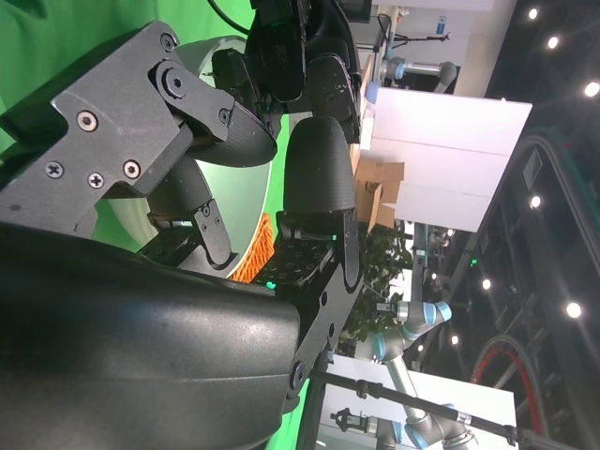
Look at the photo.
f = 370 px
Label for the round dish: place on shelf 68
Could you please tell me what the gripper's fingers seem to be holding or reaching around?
A pale, round, dish-like object
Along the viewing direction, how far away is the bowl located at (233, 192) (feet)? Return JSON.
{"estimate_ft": 1.3}
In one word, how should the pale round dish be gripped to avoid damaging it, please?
Gently
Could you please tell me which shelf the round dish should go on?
Shelf 68
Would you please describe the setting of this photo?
It is an indoor space with robot arms, white panels and ceiling lights.
